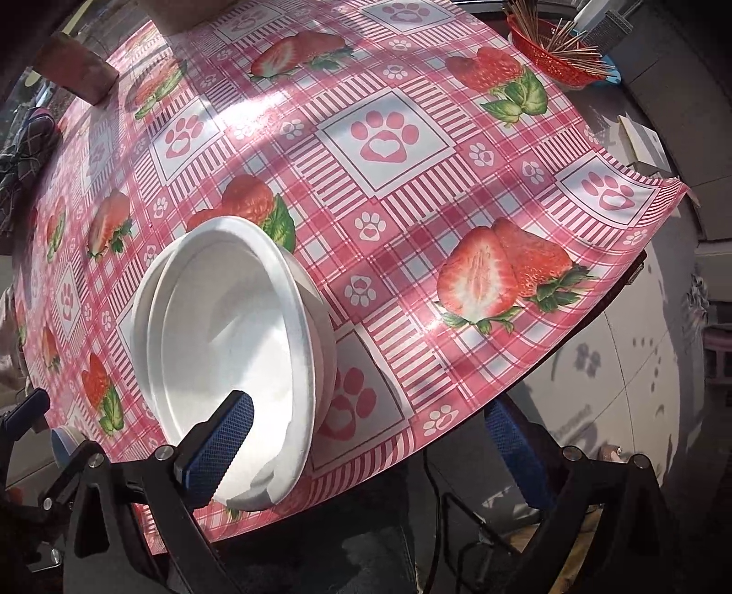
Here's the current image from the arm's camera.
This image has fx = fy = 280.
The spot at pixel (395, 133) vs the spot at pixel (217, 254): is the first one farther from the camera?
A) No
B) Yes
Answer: B
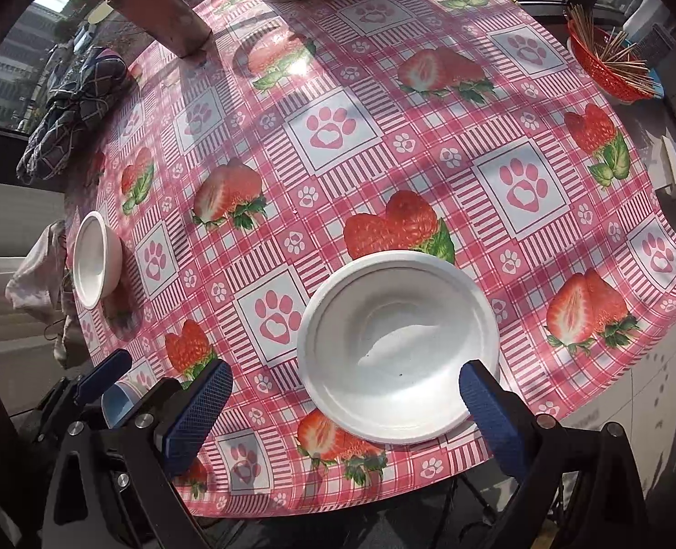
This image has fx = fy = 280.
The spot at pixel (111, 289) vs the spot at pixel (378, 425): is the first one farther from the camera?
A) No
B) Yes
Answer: B
